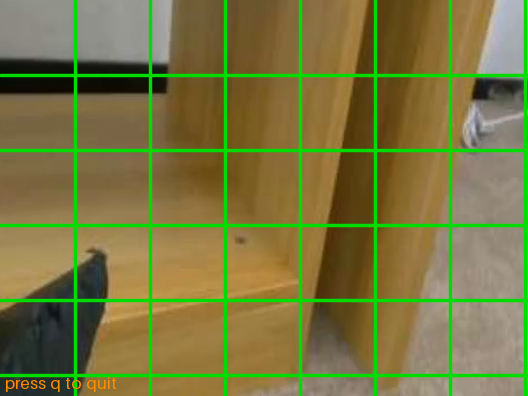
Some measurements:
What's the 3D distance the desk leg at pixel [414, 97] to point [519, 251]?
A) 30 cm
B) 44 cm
B) 44 cm
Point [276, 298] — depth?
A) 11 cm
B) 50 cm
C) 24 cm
B) 50 cm
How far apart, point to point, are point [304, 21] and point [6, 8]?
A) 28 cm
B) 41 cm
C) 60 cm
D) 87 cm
C) 60 cm
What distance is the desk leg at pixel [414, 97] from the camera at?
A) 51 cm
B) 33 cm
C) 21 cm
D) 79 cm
A) 51 cm
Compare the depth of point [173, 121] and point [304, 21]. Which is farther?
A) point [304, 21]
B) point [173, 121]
B) point [173, 121]
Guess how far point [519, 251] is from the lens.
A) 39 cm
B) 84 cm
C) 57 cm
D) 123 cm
B) 84 cm
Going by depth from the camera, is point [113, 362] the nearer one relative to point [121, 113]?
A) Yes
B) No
A) Yes
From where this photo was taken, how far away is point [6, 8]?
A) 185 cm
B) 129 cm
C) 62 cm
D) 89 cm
D) 89 cm
